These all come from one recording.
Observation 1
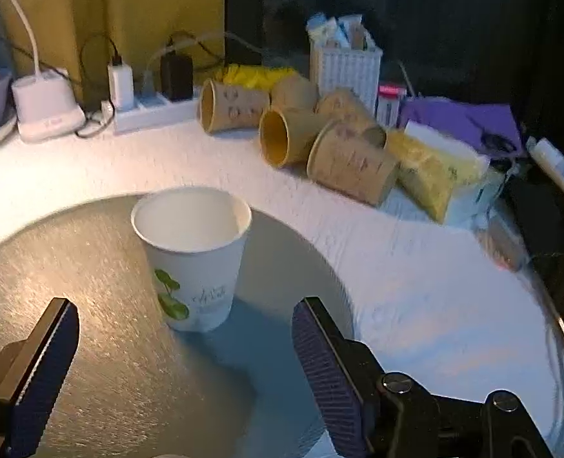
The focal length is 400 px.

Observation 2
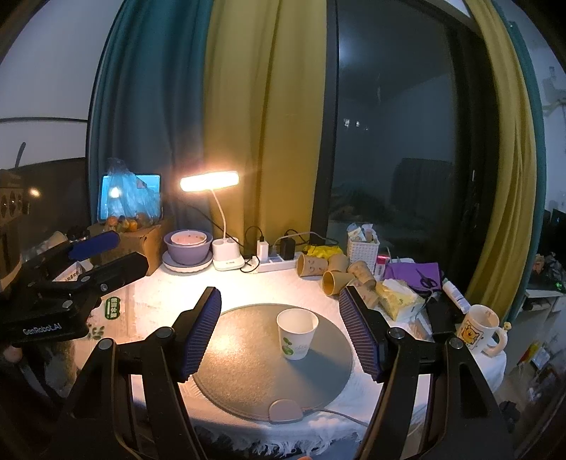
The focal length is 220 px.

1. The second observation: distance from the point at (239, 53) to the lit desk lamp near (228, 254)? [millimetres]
644mm.
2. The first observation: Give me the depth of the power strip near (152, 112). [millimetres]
514mm.
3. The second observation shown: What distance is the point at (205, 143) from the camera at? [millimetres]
598mm.
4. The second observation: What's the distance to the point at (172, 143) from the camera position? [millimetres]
642mm.
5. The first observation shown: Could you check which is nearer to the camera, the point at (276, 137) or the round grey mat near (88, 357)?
The round grey mat near (88, 357).
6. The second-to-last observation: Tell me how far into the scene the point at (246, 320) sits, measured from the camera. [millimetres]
270mm.
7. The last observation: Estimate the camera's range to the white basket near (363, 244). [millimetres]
650mm.
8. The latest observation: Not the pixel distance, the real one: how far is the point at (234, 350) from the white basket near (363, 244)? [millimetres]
489mm.
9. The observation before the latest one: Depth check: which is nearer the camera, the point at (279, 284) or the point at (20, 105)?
The point at (279, 284).
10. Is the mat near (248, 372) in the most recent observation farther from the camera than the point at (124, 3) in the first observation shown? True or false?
False.
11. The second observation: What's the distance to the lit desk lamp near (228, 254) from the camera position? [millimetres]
697mm.
